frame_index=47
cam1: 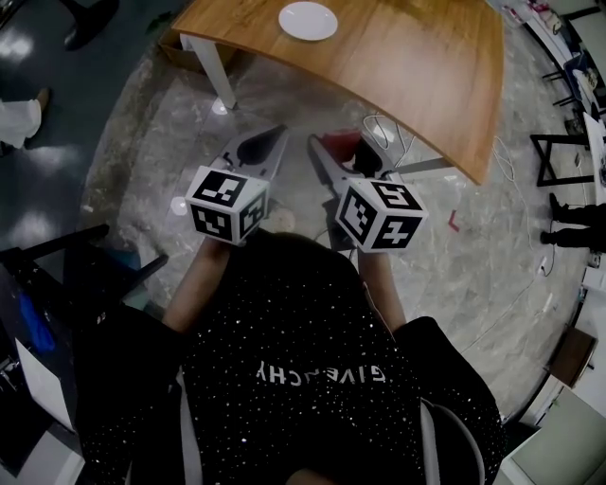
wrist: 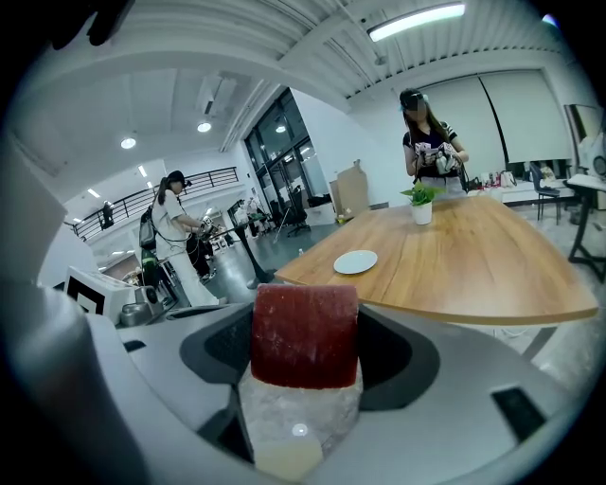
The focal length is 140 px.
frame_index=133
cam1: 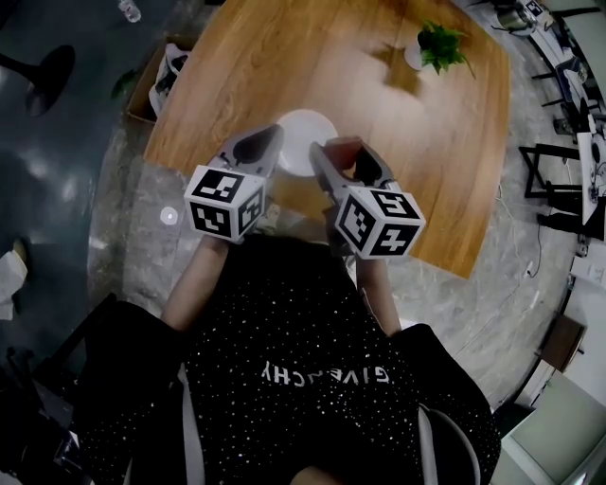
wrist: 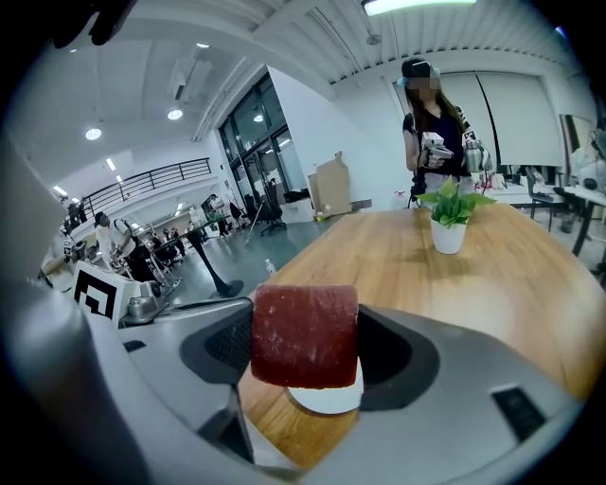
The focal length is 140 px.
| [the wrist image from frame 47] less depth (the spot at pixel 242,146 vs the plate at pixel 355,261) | The plate at pixel 355,261 |
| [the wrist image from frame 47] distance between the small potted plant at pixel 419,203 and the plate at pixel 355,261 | 0.41 m |
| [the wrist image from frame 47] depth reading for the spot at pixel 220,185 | 5.89 m |
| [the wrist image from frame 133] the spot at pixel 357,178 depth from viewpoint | 2.72 m |
